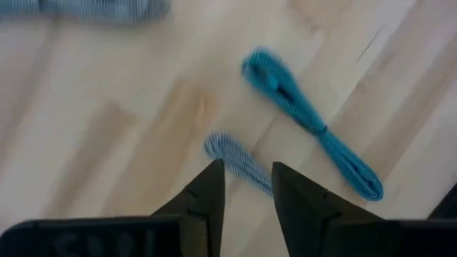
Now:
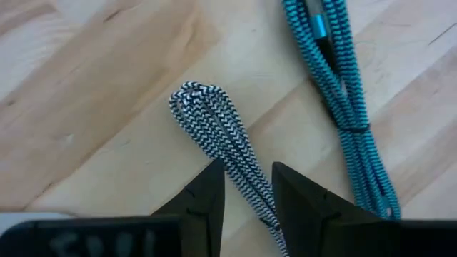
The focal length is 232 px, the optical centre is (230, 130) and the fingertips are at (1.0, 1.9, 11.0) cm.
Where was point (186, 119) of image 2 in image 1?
[212, 155]
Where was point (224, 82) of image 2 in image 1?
[228, 128]
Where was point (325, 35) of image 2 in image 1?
[277, 84]
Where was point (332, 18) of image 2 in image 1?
[276, 72]
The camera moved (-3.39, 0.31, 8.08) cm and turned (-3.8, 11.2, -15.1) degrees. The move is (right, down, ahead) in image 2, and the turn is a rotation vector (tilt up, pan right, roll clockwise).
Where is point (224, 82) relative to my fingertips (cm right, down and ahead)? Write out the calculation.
In image 1: (228, 128)
Lens distortion: small
Corrected for the turn = (228, 128) rotated by (3.8, -11.2, 15.1) degrees = (185, 106)
Disparity in x = 185 − 224 = -39 px
Pixels from centre = 185 − 230 = -45 px
Depth = (focal length × move right − pixels from centre × move ahead) ÷ disparity = (232 × (-3.39) − (-45) × 8.08) ÷ (-39) = (-786.48 − (-363.6)) ÷ (-39) = -422.88 ÷ (-39) = 10.8 cm
Right of the camera = (x − centre x) × depth ÷ focal length = (224 − 230) × 10.8 ÷ 232 = -0.3 cm
Down from the camera = (y − centre y) × depth ÷ focal length = (82 − 130) × 10.8 ÷ 232 = -2.2 cm
Offset = (right, down, depth) − fingertips = (-0.3, -2.2, 10.8) − (1.0, 1.9, 11.0) = (-1.3, -4.1, -0.2) cm
Between the fingers? no
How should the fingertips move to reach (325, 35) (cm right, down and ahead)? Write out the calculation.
In image 1: (277, 84)
Lens distortion: small
Corrected for the turn = (277, 84) rotated by (3.8, -11.2, 15.1) degrees = (244, 77)
Disparity in x = 244 − 325 = -81 px
Pixels from centre = 244 − 230 = 14 px
Depth = (focal length × move right − pixels from centre × move ahead) ÷ disparity = (232 × (-3.39) − 14 × 8.08) ÷ (-81) = (-786.48 − 113.12) ÷ (-81) = -899.6 ÷ (-81) = 11.1 cm
Right of the camera = (x − centre x) × depth ÷ focal length = (325 − 230) × 11.1 ÷ 232 = 4.5 cm
Down from the camera = (y − centre y) × depth ÷ focal length = (35 − 130) × 11.1 ÷ 232 = -4.5 cm
Offset = (right, down, depth) − fingertips = (4.5, -4.5, 11.1) − (1.0, 1.9, 11.0) = (3.5, -6.4, 0.1) cm
Between the fingers? no
